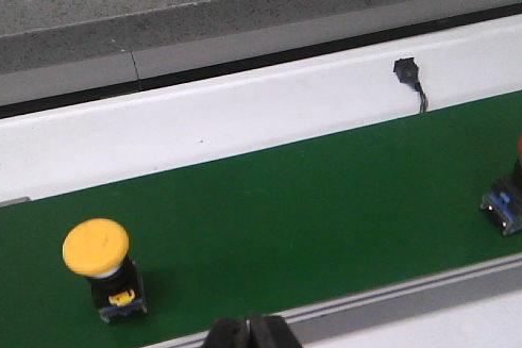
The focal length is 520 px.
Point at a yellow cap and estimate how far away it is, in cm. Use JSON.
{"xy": [97, 245], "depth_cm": 30.2}
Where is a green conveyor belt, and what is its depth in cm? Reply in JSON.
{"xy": [327, 217], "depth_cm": 39.1}
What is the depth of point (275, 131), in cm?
53.4
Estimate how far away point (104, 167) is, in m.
0.518
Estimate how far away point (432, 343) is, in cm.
40.7
